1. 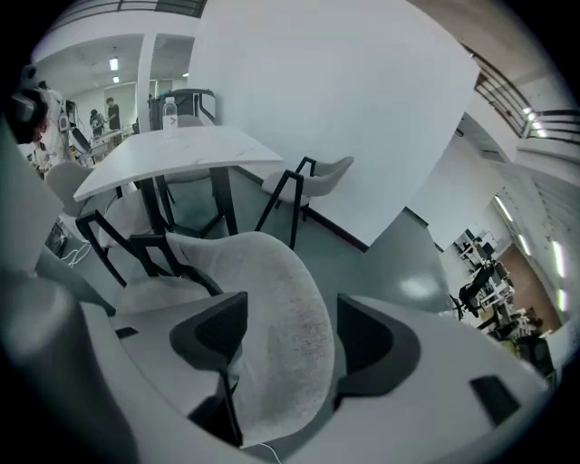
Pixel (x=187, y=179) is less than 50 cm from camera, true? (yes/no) No.
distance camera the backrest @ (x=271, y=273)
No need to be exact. About 17 cm.
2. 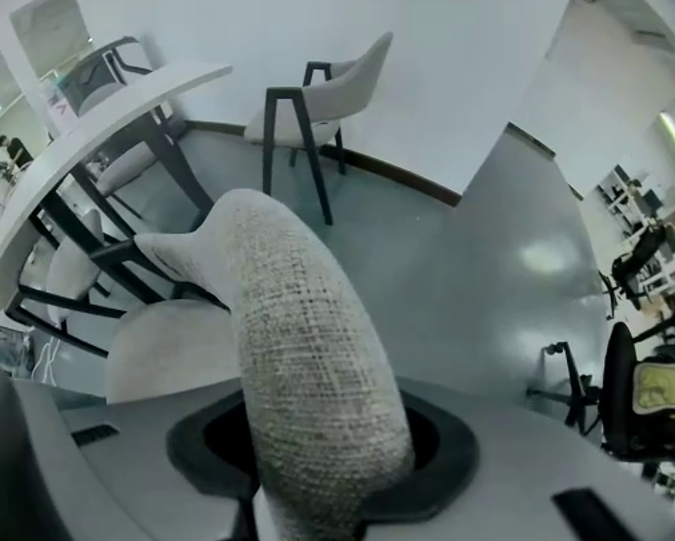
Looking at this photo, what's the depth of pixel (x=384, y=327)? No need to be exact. About 83 cm.
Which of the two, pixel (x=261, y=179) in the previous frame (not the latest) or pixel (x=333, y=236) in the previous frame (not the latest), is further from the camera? Pixel (x=261, y=179) in the previous frame (not the latest).
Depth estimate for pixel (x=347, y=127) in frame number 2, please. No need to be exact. About 105 cm.
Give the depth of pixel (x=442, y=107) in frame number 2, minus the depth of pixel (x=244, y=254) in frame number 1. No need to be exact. 54 cm.
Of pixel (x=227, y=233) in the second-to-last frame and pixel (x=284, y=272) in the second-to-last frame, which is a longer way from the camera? Pixel (x=227, y=233) in the second-to-last frame.
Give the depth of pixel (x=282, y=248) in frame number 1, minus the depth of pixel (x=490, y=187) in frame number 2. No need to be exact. -117 cm.
